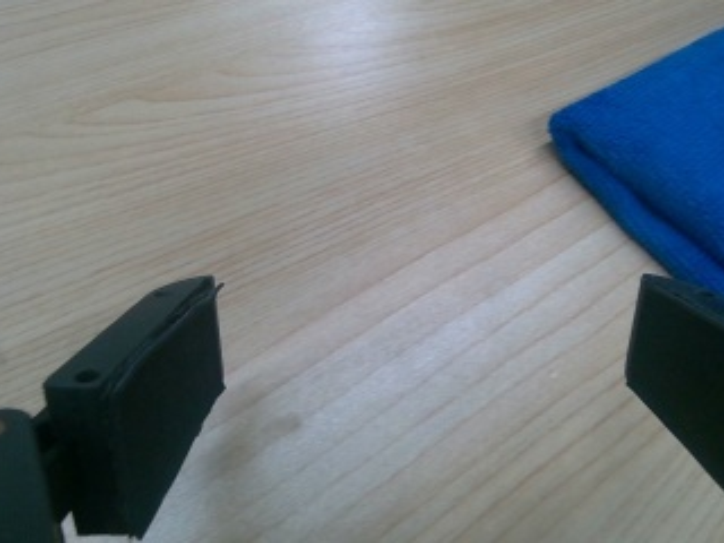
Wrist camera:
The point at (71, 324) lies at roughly 13cm from the camera.
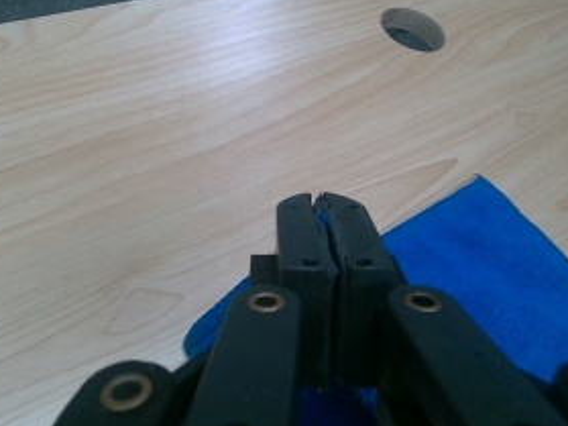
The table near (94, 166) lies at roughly 20cm from the camera.
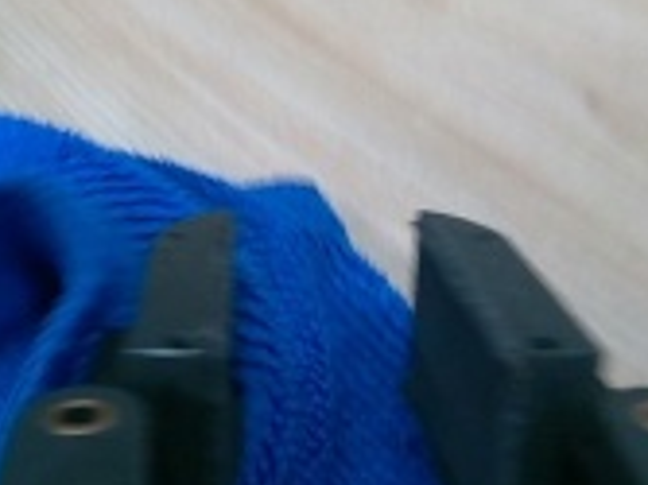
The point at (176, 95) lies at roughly 19cm from the camera.
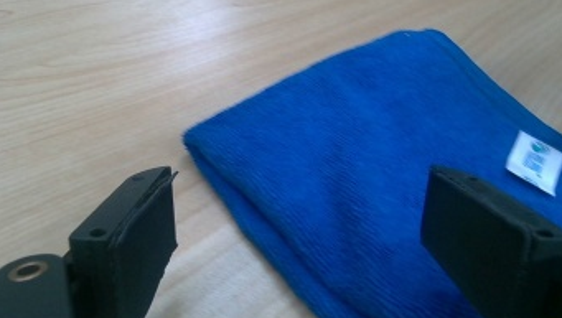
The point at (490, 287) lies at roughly 8cm from the camera.
